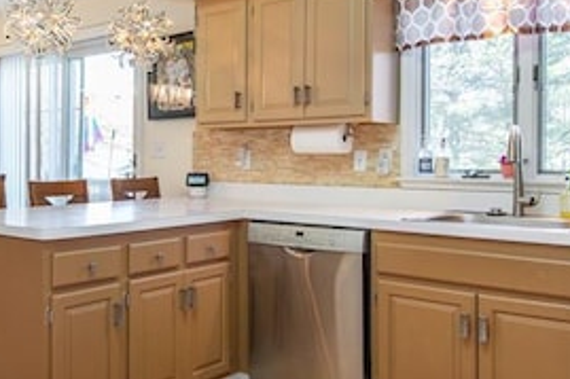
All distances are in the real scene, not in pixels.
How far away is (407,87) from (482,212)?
28.4 inches

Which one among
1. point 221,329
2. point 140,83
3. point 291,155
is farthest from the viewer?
point 140,83

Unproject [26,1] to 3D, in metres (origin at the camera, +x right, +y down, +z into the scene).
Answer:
(-1.21, -0.89, 2.77)

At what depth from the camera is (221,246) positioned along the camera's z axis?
9.90ft

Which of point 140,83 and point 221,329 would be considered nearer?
point 221,329

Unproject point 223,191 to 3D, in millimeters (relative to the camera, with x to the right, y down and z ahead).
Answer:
(-405, 9, 4035)

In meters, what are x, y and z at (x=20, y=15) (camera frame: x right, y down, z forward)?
(-1.24, -0.81, 2.77)

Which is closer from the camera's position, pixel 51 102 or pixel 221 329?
pixel 221 329

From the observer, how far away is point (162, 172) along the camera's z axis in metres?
4.37

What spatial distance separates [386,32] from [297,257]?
4.04 feet

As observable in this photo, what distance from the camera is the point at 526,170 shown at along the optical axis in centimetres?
316

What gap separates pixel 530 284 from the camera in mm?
2485

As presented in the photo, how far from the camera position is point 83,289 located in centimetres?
233

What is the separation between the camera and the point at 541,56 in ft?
10.3

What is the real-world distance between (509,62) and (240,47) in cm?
134

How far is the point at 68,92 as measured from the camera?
5084 mm

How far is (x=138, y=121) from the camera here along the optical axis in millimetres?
4486

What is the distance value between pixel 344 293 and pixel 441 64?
132 cm

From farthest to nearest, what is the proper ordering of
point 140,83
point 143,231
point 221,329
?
point 140,83
point 221,329
point 143,231

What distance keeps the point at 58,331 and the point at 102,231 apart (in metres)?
0.40

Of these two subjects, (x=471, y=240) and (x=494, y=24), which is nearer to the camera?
(x=471, y=240)

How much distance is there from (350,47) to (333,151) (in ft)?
1.80

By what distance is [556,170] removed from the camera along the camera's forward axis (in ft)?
10.2
